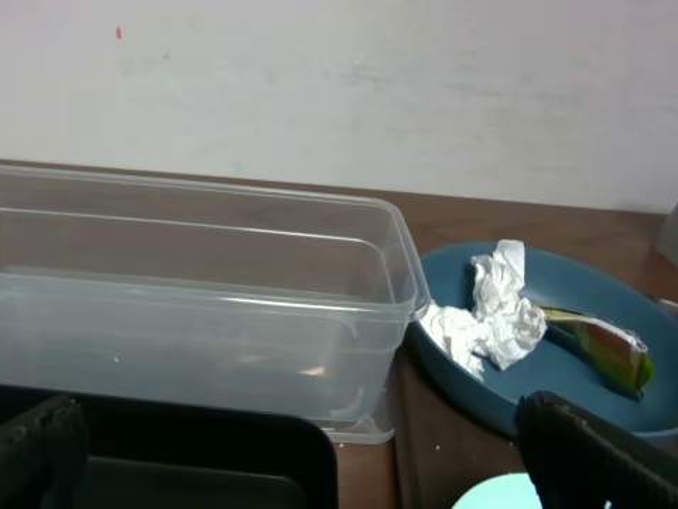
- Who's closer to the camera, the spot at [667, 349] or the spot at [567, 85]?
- the spot at [667, 349]
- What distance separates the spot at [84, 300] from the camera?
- roughly 221 mm
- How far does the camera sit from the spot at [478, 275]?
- roughly 379 mm
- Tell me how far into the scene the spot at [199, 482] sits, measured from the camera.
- roughly 242 mm
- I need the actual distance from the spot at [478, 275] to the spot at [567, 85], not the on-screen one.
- roughly 327 mm
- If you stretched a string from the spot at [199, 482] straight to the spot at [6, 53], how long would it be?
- roughly 525 mm
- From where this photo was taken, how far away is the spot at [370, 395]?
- roughly 275 mm
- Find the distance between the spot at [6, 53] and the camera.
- roughly 486 mm
